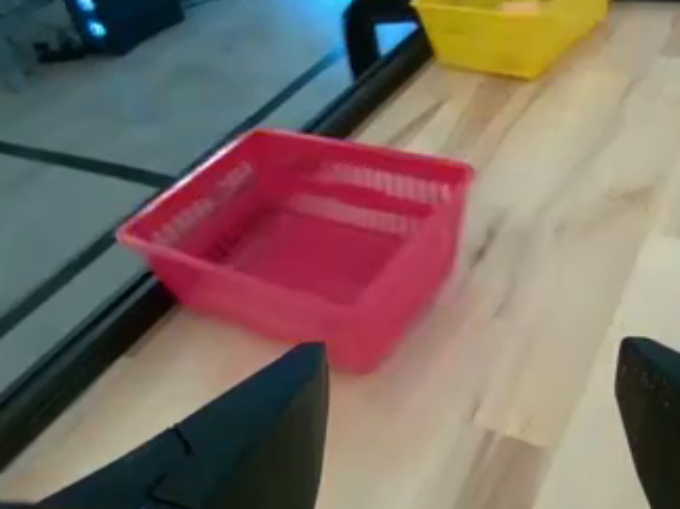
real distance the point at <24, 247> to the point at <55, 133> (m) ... 0.8
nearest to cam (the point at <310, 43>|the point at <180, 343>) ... point at <180, 343>
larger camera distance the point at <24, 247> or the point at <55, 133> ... point at <55, 133>
